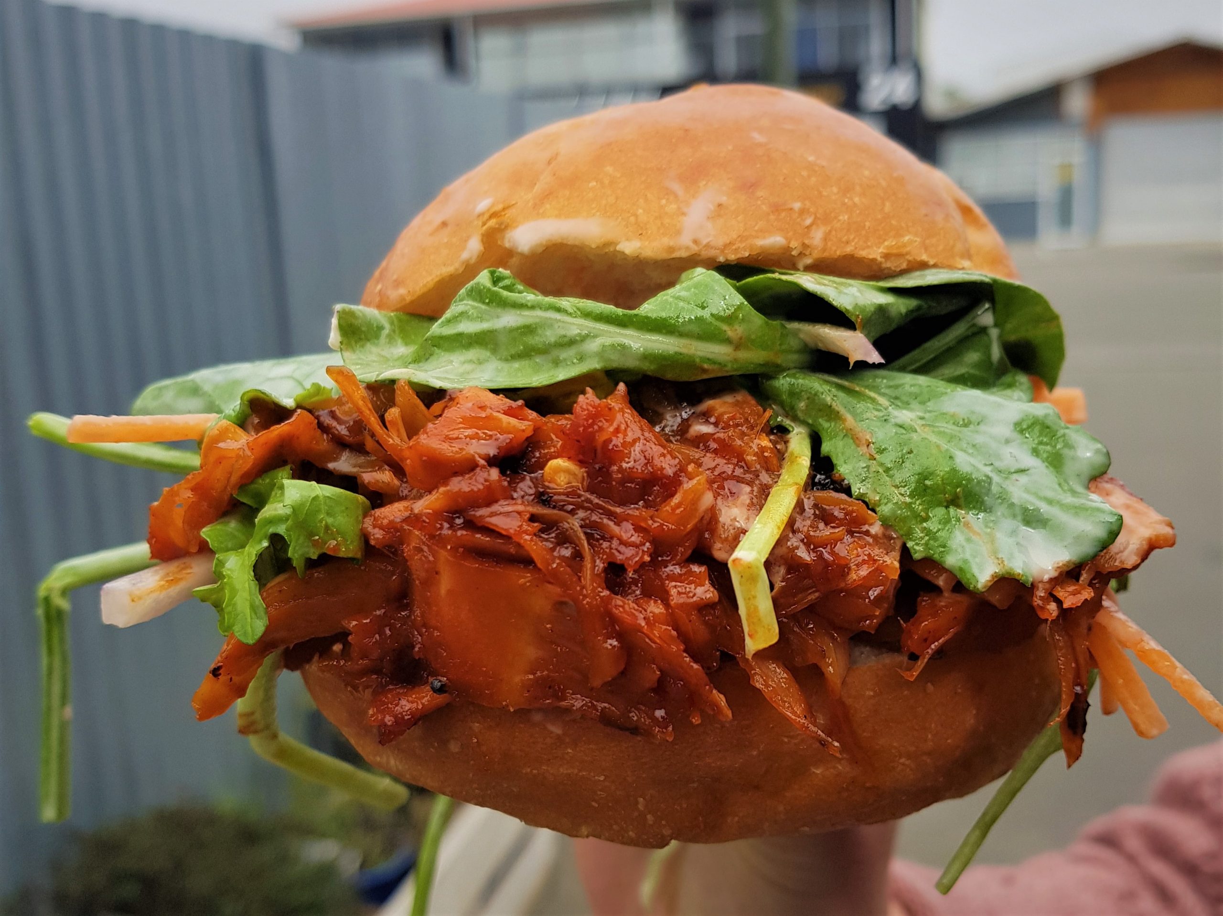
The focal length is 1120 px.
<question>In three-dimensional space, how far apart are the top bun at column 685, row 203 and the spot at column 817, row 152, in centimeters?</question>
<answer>Around 2.7 centimeters, point to point.</answer>
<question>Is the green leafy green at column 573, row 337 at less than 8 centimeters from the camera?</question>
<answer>no</answer>
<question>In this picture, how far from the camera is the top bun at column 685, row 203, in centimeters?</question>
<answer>17.9 centimeters or so.</answer>
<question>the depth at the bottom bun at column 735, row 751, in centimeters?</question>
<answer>I'd estimate 16.1 centimeters.</answer>
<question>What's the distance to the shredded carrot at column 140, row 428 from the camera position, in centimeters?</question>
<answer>Roughly 17.6 centimeters.</answer>
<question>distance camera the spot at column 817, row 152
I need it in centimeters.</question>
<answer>About 18.8 centimeters.</answer>
